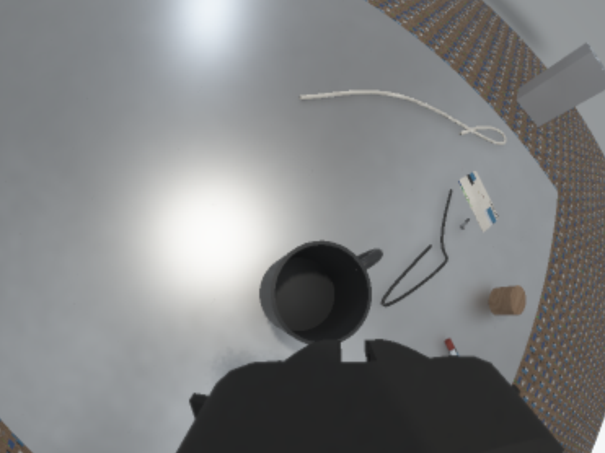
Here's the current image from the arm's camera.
Give the sideways, vertical and forward/back distances from the fingertips to the card. Report lengths in centimetres. Roughly is fine. Answer: 21 right / 7 up / 27 forward
Find the left/right offset of the cylinder relative to the tips of the gripper. Report lengths in centimetres. Roughly is fine. Answer: 23 right
In the wrist-mounted camera's picture, how far above or below the tool's aim does pixel (247, 194) appear? Report lengths in centimetres. Roughly is fine. Answer: 8 up
is pixel (193, 380) more right than the gripper fingers
(yes/no) Answer: no
